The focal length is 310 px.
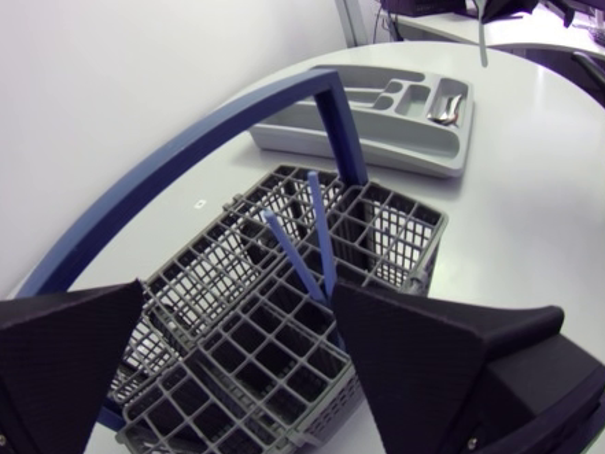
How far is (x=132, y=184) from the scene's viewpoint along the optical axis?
98mm

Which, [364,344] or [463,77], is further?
[463,77]

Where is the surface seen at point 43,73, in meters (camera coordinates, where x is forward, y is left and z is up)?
(0.375, 0.468, 0.290)

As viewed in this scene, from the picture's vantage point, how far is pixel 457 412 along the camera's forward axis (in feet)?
0.162

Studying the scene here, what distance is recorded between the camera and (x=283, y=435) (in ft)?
0.374

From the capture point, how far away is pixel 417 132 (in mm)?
413

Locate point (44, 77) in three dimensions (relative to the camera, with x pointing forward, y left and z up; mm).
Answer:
(380, 467, 283)

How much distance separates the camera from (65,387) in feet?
0.149

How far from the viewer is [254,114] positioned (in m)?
0.125

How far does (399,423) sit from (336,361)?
79mm

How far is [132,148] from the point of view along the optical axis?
59.6 cm

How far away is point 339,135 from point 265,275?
9.5 centimetres

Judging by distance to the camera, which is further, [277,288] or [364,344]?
[277,288]

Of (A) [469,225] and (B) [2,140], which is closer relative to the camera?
(A) [469,225]

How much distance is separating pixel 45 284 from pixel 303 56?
114.2 centimetres

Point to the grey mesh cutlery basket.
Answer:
(387, 240)

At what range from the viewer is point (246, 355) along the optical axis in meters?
0.147

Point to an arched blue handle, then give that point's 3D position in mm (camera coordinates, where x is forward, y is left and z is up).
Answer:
[181,165], at (109, 45, 23)

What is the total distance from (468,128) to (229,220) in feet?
1.188
